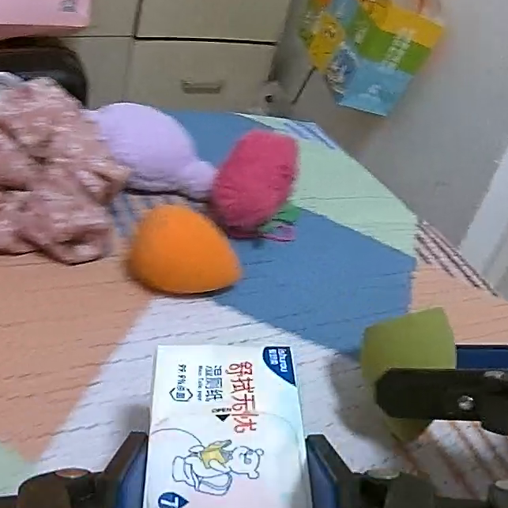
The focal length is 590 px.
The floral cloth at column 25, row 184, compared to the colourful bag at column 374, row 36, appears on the left side in the image.
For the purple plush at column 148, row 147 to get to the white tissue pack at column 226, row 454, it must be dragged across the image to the right.
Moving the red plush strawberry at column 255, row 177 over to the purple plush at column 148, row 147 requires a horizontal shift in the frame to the left.
